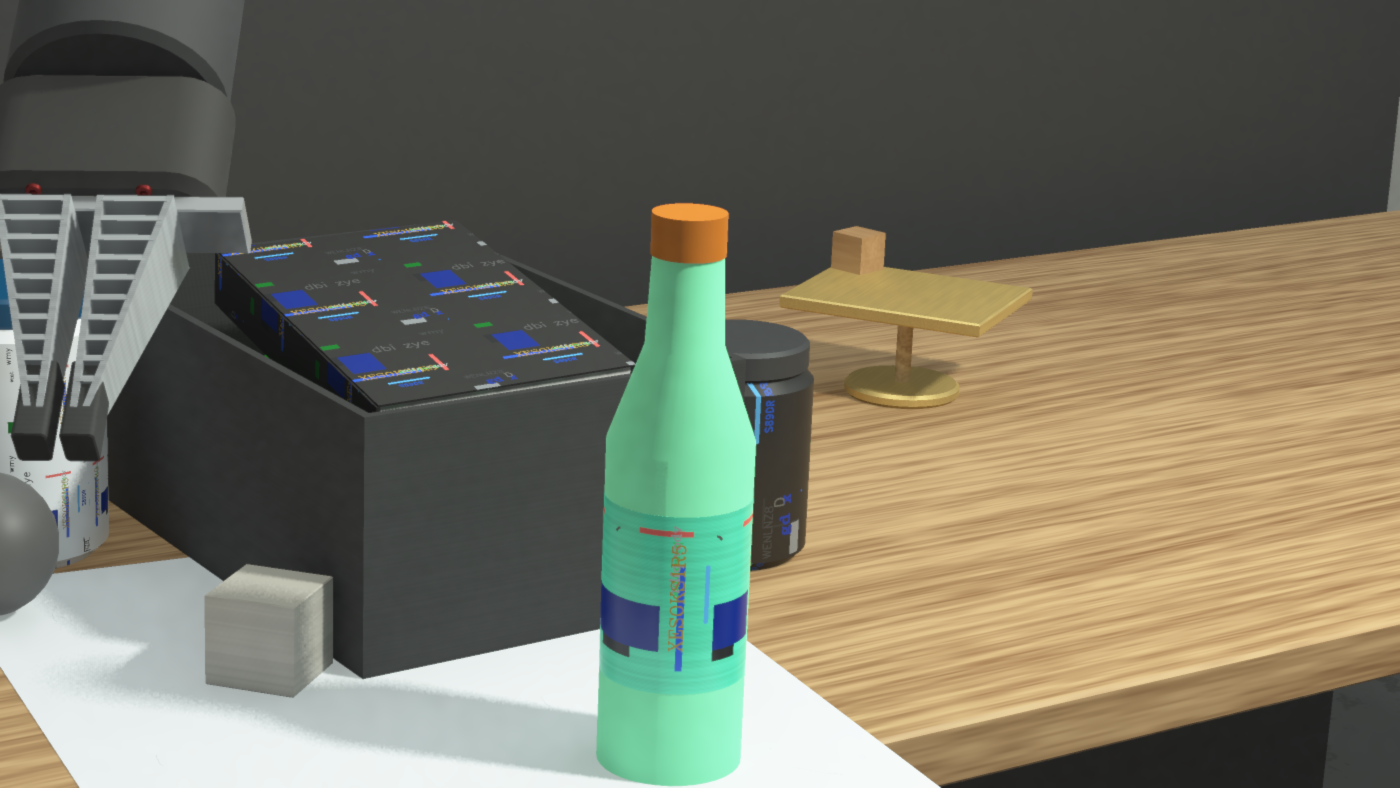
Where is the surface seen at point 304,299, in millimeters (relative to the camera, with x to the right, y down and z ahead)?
(-189, -45, 1358)

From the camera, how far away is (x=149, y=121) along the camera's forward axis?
88.8 centimetres

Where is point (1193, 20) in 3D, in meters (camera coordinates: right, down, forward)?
(0.376, -0.285, 2.167)

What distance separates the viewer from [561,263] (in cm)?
191.5

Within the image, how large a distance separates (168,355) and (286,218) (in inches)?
17.07

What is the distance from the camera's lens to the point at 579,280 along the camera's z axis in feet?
6.319

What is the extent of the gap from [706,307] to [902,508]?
1.351 ft

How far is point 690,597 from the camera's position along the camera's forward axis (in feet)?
3.696

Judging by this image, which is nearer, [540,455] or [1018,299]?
[540,455]

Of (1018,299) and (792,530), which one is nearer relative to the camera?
(792,530)

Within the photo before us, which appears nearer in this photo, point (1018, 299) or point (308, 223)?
point (1018, 299)

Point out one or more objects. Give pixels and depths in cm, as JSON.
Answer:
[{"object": "cube", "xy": [268, 630], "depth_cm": 121.5}, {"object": "block", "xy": [858, 250], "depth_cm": 171.4}]

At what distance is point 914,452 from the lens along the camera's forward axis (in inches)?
62.63

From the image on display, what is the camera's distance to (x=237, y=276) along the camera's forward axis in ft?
4.538

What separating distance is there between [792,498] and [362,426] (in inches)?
10.37

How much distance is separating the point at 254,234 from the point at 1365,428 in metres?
0.691

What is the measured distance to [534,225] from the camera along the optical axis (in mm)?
1895

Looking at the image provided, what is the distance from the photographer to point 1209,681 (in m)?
1.304
